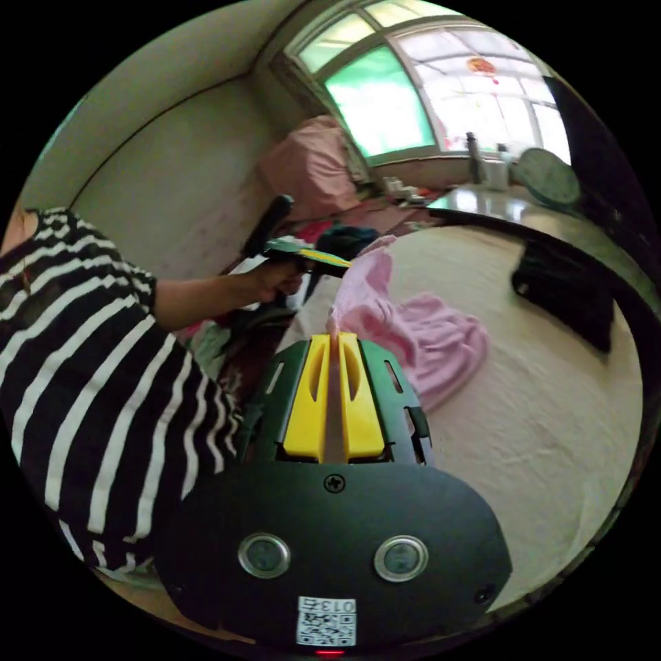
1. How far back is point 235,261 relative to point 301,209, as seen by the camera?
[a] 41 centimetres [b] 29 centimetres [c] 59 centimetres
a
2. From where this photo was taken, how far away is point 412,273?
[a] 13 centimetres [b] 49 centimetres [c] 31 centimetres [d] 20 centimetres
b
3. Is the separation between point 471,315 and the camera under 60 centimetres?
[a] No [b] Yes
b
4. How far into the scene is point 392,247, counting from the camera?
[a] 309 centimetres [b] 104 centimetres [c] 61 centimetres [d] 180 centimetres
c
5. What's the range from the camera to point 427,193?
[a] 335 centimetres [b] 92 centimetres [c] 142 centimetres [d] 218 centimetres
b
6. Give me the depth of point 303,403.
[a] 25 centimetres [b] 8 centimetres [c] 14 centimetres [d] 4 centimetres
b
